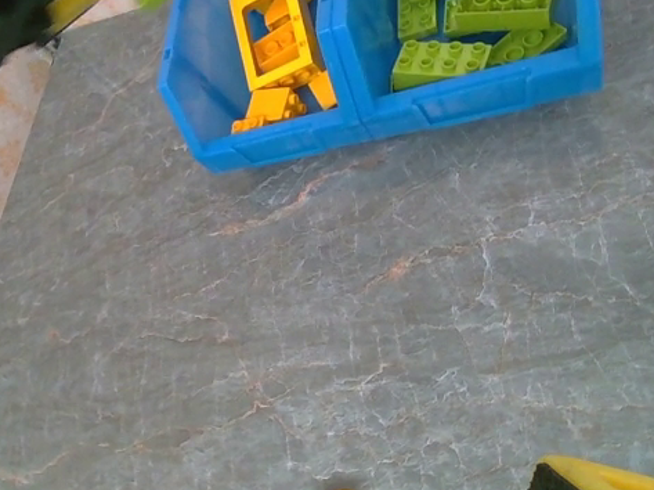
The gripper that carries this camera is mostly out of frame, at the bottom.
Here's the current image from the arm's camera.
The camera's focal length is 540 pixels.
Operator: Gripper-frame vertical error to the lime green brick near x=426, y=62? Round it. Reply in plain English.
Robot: According to the wrist camera, the lime green brick near x=426, y=62 sits relative to the claw's center line at 4 centimetres up.
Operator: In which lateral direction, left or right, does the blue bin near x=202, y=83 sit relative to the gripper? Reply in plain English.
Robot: To line up with the blue bin near x=202, y=83, the gripper must shift left.
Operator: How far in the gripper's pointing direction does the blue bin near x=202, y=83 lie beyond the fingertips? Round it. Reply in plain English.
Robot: The approach-axis offset between the TCP and the blue bin near x=202, y=83 is 43 centimetres.
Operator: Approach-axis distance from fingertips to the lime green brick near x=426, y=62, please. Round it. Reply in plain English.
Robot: The approach-axis offset between the TCP and the lime green brick near x=426, y=62 is 35 centimetres.
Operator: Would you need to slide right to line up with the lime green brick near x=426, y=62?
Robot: yes
